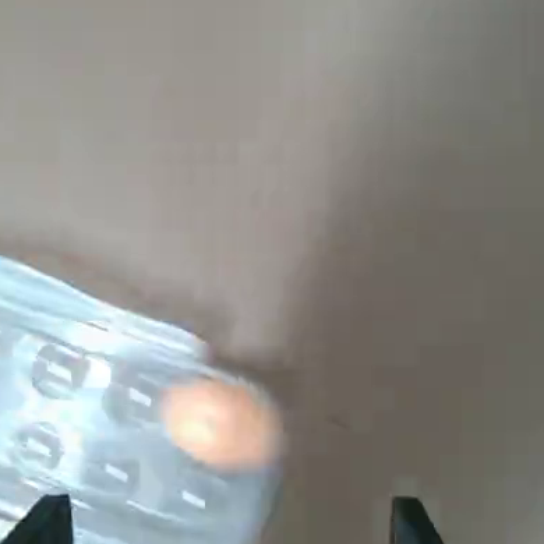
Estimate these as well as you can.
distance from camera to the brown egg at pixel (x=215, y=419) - 26 centimeters
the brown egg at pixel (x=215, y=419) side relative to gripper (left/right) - Left
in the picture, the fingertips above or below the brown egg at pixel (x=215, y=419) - Below
